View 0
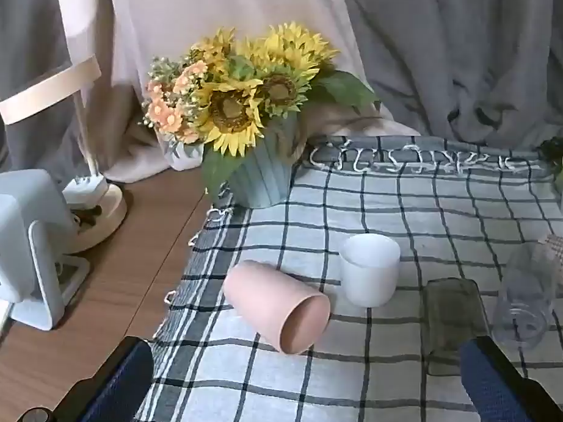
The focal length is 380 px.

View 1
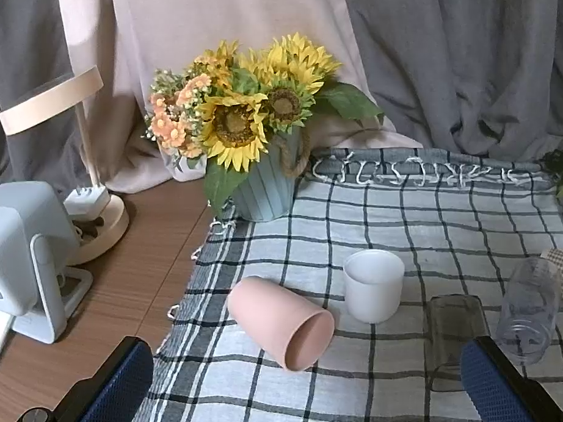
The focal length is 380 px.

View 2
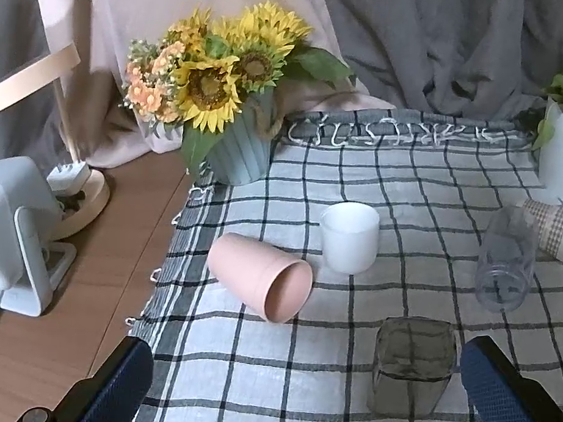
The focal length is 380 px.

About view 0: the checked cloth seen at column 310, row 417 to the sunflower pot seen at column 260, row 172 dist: 13.6in
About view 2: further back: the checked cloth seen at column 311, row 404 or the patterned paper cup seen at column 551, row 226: The patterned paper cup
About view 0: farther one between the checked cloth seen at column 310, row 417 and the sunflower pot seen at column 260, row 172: The sunflower pot
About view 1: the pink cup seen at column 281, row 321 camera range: 13.8in
